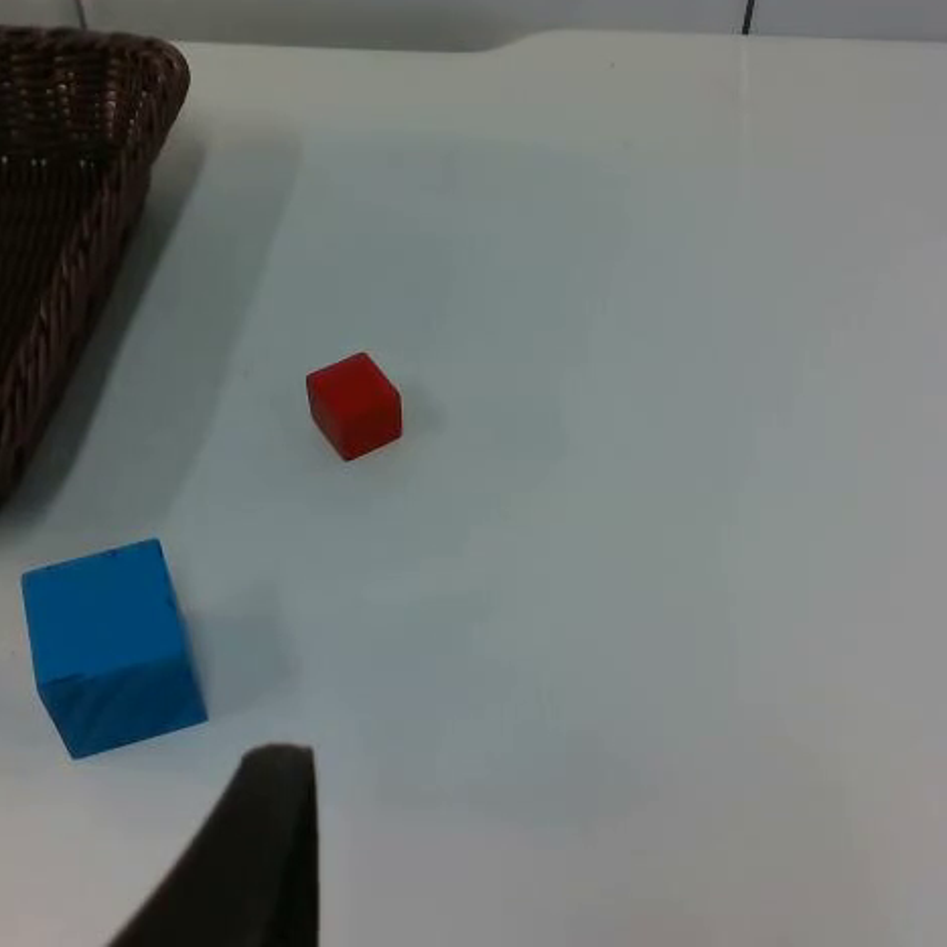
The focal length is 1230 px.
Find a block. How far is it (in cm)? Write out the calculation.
Location: (108, 633)
Edges: (85, 558), (132, 741)
Span in pixels = sqrt((132 - 85)**2 + (741 - 558)**2) = 189 px
Actual span ~ 6.6 cm
Depth = focal length * actual span / span in pixels = 1230 * 6.6 / 189 = 43.0 cm
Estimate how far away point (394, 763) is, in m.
0.427
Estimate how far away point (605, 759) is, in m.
0.423
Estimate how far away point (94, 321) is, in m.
0.553
